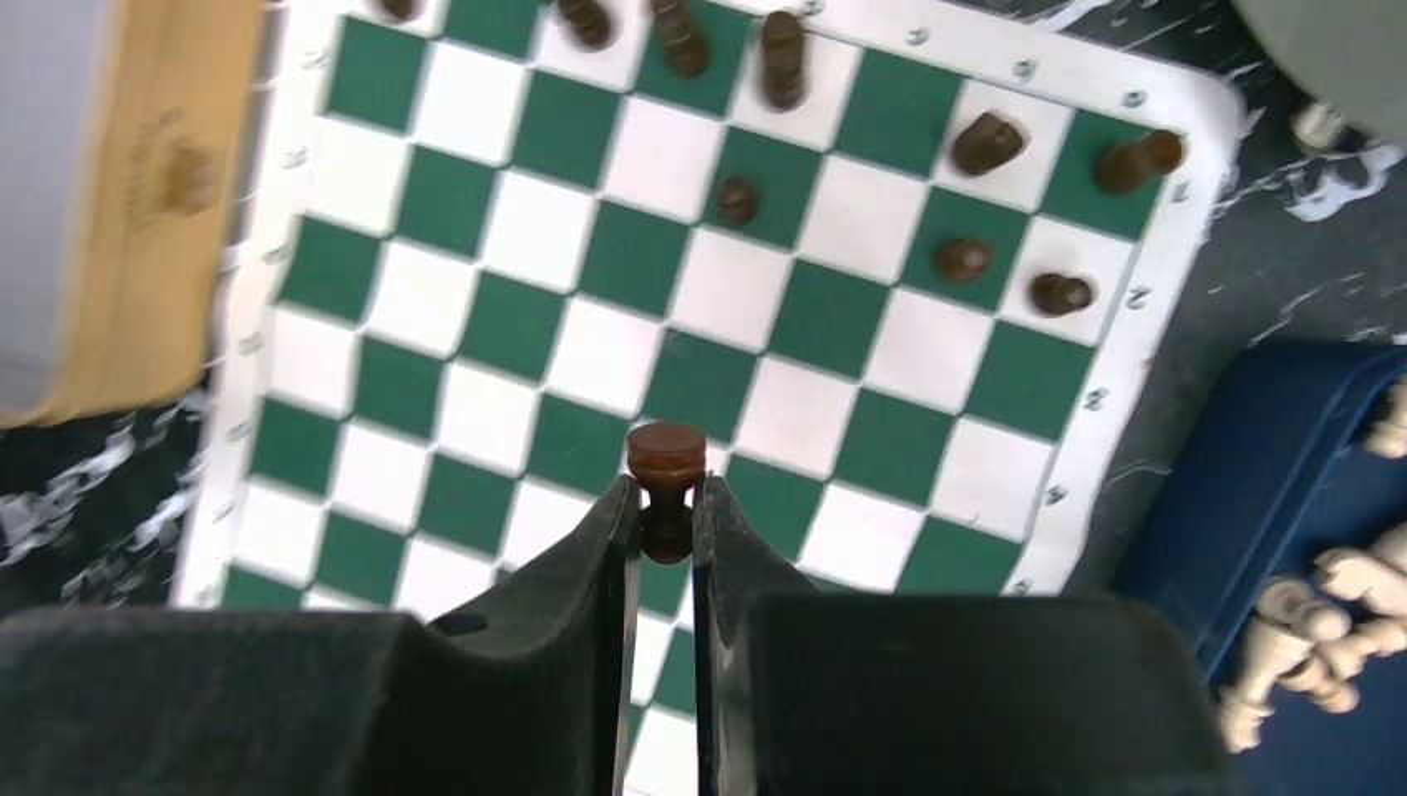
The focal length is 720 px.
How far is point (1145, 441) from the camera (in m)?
0.25
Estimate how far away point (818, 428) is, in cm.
26.3
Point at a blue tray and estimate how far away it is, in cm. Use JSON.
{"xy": [1276, 493], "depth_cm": 20.3}
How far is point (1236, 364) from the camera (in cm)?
24.4
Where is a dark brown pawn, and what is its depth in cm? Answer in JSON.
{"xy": [1135, 161], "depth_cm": 21.6}
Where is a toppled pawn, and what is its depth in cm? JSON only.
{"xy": [666, 446], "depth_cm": 13.6}
